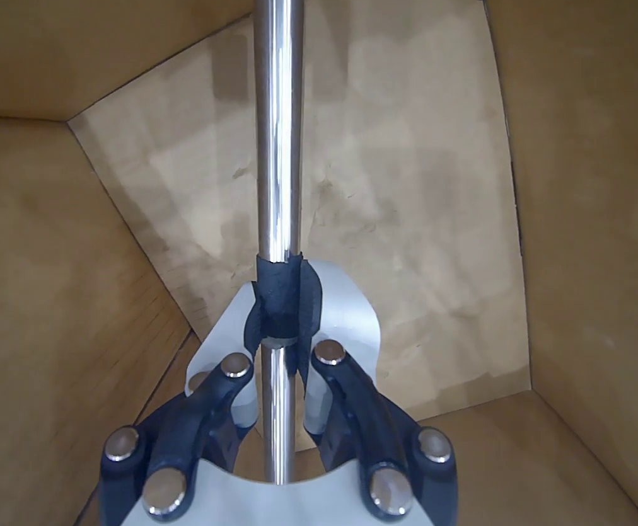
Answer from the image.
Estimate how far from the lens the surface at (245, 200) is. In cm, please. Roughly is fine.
18 cm
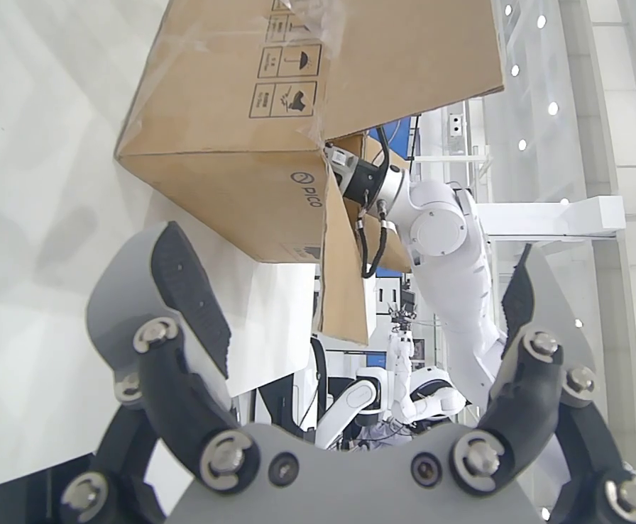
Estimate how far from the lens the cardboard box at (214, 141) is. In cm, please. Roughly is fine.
25 cm
